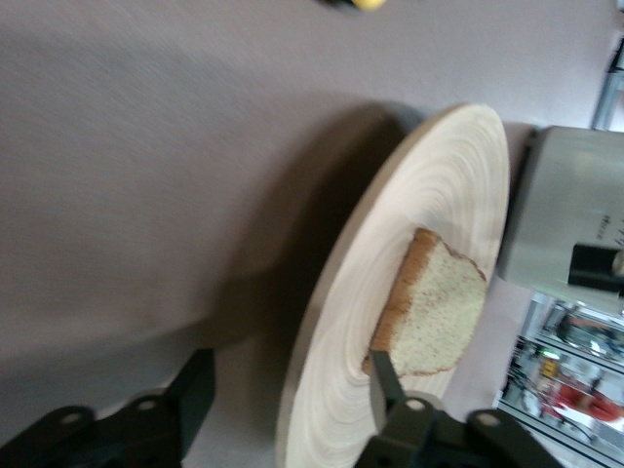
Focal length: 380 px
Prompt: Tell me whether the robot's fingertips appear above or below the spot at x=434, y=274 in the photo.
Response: The robot's fingertips appear below the spot at x=434, y=274 in the photo.

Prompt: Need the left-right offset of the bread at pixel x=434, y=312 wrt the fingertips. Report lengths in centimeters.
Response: Close to 10.2 centimeters to the right.

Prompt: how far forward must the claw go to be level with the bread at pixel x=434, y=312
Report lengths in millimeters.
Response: 127 millimeters.

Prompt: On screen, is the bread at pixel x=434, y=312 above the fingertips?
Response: Yes.

